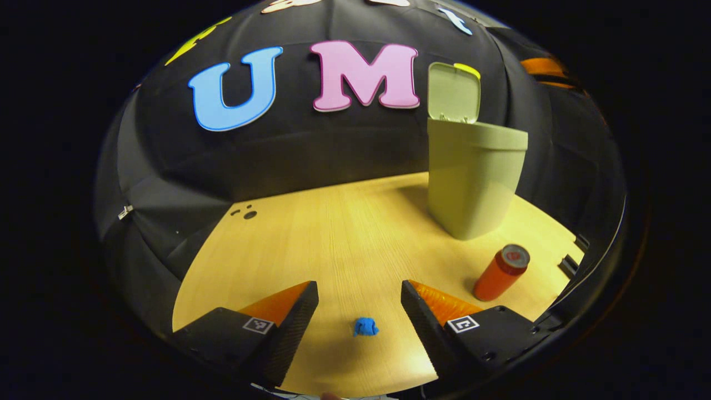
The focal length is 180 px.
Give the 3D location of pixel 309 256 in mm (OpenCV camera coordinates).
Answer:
(-98, 131, 356)

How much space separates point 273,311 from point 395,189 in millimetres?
562

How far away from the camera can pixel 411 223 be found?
426 millimetres

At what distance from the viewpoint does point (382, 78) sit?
1.343 feet

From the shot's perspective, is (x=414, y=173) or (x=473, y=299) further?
(x=414, y=173)

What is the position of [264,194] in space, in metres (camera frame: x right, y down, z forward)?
(-0.342, -0.037, 0.602)

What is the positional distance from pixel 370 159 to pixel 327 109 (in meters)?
0.244

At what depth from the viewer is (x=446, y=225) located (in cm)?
38.6

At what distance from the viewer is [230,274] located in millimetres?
302

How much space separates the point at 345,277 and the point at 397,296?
0.104 metres

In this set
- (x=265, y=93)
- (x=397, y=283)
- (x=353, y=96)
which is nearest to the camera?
(x=397, y=283)

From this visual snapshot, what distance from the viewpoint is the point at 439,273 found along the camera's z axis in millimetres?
280

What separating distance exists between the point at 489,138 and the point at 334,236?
395 millimetres

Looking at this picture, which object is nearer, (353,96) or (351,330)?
(351,330)

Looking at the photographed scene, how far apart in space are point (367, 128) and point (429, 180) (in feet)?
0.872

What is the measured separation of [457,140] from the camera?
0.277m

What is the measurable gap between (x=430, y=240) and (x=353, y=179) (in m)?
0.378

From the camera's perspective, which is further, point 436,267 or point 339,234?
point 339,234

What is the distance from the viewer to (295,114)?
1.409ft

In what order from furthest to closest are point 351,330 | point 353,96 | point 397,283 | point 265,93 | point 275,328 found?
point 353,96
point 265,93
point 397,283
point 351,330
point 275,328

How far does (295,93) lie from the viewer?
15.16 inches

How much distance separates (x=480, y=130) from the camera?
214mm

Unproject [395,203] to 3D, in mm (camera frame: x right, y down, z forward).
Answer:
(119, 0, 519)
